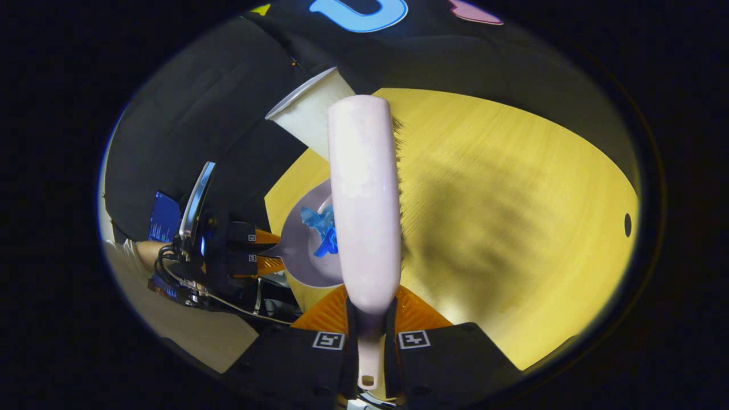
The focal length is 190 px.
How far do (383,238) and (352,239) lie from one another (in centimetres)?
1.6

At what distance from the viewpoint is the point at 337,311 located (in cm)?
9.4

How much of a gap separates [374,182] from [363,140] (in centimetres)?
2.6

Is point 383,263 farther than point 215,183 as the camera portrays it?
No

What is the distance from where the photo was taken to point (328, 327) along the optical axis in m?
0.08

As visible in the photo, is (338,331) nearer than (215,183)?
Yes

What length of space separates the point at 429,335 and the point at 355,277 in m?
0.06

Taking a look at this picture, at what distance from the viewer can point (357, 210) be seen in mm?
92

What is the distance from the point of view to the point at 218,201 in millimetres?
941

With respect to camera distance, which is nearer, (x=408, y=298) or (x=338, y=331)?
(x=338, y=331)

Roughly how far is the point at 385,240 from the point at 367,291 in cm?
3.7

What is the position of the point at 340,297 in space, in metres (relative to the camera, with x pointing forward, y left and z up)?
(0.111, 0.017, -0.068)

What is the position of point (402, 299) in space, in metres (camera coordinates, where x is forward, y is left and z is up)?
(0.107, -0.025, -0.069)

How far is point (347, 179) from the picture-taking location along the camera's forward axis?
0.09 m

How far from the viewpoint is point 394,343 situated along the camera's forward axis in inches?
2.46

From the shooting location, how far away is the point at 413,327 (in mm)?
77

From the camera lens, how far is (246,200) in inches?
41.05

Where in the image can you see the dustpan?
[304, 253]
